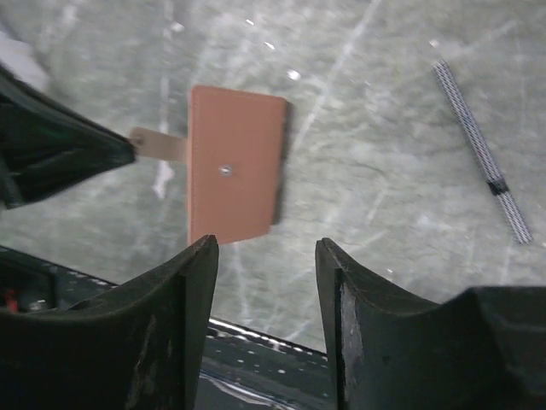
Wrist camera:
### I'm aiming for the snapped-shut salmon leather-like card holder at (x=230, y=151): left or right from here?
left

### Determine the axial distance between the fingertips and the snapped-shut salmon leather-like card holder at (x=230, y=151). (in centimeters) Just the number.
8.6

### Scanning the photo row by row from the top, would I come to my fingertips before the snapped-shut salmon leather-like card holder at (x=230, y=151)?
no

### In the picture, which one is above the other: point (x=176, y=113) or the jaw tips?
point (x=176, y=113)

